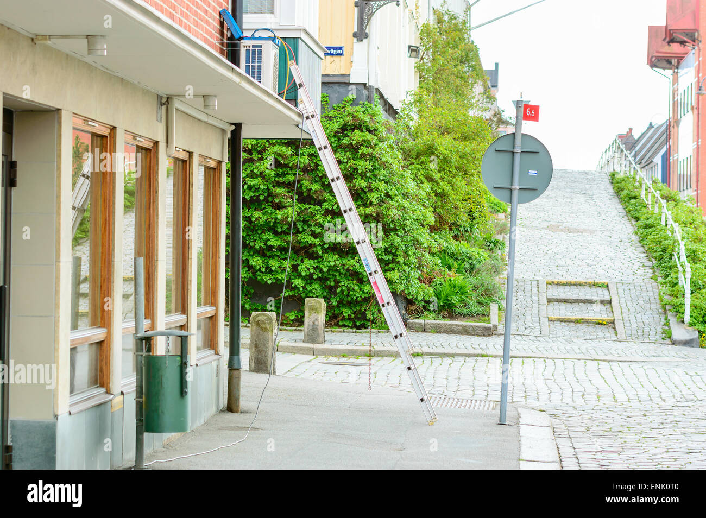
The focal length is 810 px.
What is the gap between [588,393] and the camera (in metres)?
10.6

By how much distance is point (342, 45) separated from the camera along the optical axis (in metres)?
18.3

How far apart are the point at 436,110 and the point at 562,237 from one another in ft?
26.6

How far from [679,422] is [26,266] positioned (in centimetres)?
677

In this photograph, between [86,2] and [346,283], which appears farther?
[346,283]

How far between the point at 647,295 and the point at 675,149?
37447mm

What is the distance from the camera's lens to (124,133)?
20.6 feet

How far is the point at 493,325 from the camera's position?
16.5 metres

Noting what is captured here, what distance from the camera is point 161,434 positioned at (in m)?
6.93

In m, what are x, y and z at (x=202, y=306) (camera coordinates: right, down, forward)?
(-1.57, 0.49, 8.38)

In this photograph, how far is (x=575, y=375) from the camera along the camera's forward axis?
1220 cm

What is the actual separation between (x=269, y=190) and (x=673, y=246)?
1174 centimetres

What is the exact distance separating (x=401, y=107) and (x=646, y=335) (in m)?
8.05

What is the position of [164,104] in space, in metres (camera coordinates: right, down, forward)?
(-1.64, -1.35, 7.02)

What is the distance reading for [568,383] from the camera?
11406 mm

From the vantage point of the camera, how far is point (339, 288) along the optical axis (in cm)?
1648

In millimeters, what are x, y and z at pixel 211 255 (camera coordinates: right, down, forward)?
(-1509, -38, 8594)

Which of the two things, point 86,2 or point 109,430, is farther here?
point 109,430

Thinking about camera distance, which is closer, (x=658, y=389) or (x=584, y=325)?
(x=658, y=389)

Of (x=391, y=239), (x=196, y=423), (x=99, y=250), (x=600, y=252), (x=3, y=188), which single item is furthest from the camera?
(x=600, y=252)

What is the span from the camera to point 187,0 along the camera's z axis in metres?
7.61

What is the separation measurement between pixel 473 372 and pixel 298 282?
207 inches

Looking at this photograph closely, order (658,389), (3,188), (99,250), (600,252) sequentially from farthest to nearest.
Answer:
(600,252), (658,389), (99,250), (3,188)
